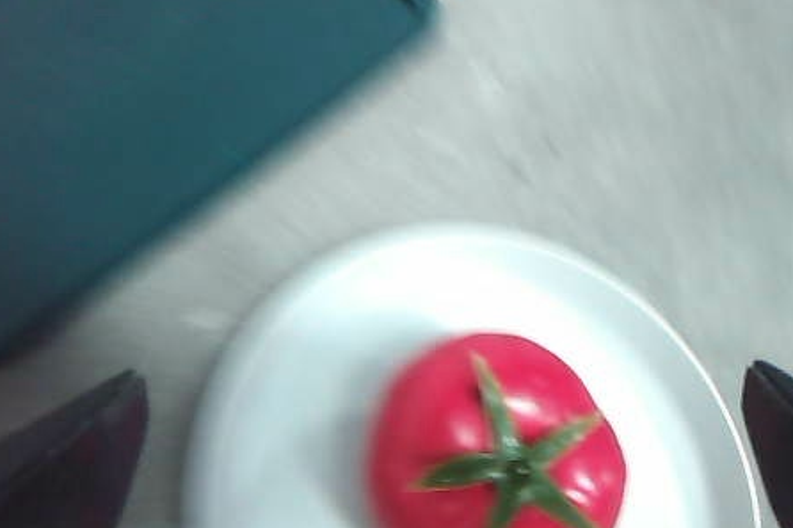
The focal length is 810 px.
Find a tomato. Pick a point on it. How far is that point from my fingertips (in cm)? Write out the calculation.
Where the fingertips would meet: pixel (455, 388), depth ≈ 12.3 cm
Tomato: pixel (496, 464), depth ≈ 22.2 cm
Ahead = object depth − fingertip depth = 22.2 − 12.3 = 9.9 cm
Right of the fingertips ≈ 1.2 cm
Down from the fingertips ≈ 4.5 cm
Distance = √(ahead² + right² + down²) = √(9.9² + 1.2² + 4.5²) = 10.9 cm
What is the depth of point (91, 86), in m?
0.34
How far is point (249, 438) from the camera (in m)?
0.27
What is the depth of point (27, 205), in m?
0.30
